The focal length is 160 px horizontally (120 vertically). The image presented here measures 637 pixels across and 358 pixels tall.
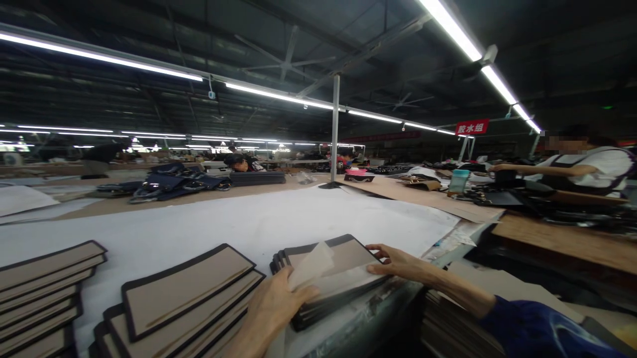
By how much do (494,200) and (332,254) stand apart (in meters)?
1.011

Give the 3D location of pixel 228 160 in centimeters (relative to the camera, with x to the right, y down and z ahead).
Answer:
(-96.4, -30.2, 170.5)

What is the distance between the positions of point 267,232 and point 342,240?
25.8cm

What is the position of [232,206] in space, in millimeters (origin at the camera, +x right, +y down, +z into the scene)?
(-423, 168, 789)

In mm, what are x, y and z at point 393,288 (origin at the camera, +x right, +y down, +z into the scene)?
(149, 274, 298)

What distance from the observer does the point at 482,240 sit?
2.017 feet

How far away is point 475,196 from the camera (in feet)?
2.760

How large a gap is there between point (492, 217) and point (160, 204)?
5.103 feet

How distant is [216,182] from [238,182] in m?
0.160

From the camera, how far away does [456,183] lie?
910 millimetres

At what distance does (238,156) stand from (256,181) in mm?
650

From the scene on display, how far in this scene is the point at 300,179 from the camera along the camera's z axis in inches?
56.47

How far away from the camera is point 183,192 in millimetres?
986

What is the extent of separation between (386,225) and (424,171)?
1625 millimetres

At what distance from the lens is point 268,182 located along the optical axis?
4.564 ft

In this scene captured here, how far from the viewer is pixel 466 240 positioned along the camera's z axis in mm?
469

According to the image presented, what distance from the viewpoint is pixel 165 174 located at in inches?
43.97

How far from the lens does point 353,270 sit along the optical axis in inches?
11.94
